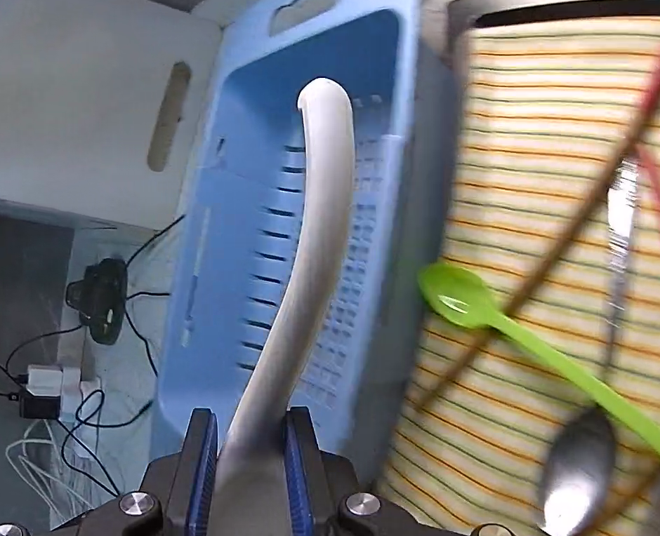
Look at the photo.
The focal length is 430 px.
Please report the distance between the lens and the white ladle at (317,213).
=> about 3.8 inches
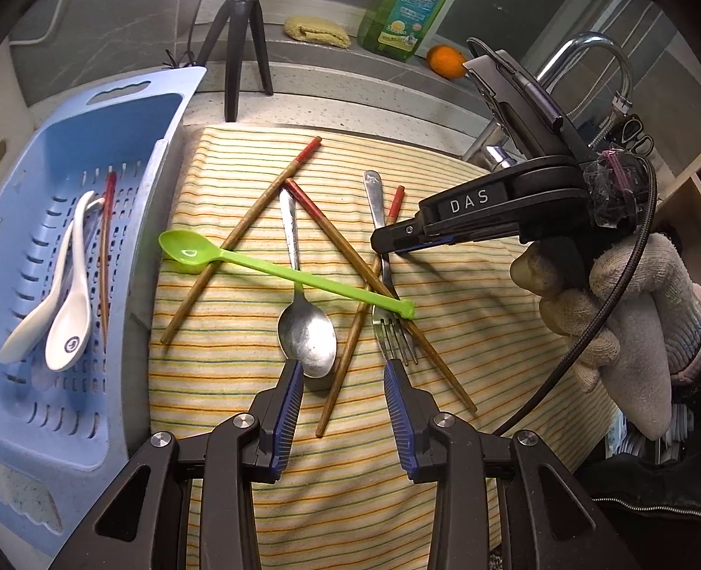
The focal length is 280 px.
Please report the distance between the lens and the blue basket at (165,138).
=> about 5.4 inches
